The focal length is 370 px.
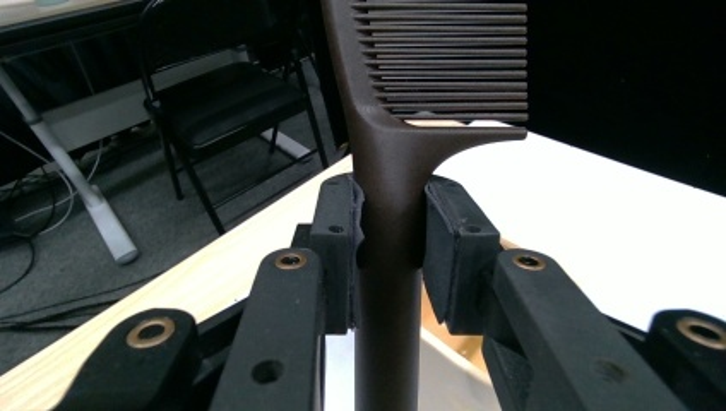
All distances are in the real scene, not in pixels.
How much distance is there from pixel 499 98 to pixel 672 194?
15.93 inches

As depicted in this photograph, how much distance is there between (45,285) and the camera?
1225 mm

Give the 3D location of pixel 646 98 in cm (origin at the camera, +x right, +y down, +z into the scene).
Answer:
(68.1, -25.8, 88.6)

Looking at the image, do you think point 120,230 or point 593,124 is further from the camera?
point 120,230

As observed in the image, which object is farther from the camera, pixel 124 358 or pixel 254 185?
pixel 254 185

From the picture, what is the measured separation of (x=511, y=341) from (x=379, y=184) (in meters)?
0.05

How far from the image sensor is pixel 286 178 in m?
1.54

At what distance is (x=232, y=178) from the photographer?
1.57m

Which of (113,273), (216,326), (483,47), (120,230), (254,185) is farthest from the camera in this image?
(254,185)

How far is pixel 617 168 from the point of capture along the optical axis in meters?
0.42

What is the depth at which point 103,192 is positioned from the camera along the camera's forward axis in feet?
5.15

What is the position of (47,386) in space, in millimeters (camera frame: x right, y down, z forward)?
(-253, 145, 296)

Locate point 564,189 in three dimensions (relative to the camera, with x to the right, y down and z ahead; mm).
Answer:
(217, -18, 400)

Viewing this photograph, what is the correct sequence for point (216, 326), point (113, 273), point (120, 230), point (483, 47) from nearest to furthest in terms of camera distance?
point (216, 326) < point (483, 47) < point (113, 273) < point (120, 230)

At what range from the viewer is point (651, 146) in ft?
3.05

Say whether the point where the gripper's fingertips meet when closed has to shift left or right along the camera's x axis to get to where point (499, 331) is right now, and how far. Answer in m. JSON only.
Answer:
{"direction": "right", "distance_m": 0.017}

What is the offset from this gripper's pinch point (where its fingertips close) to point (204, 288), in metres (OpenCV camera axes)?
(-0.164, 0.078, 0.248)

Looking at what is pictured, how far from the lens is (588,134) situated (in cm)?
102.3

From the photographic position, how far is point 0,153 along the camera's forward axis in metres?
1.36

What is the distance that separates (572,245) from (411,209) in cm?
30.5

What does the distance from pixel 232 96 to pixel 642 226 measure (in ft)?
3.59

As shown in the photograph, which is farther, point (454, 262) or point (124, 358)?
point (454, 262)

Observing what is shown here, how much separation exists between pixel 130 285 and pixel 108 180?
0.68 metres

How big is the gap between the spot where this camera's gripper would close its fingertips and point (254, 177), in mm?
1531

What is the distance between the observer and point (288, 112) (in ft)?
3.78

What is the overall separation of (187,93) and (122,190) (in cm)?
67.9

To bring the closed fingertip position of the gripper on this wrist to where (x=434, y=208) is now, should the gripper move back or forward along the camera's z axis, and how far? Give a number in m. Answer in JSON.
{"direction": "back", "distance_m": 0.019}
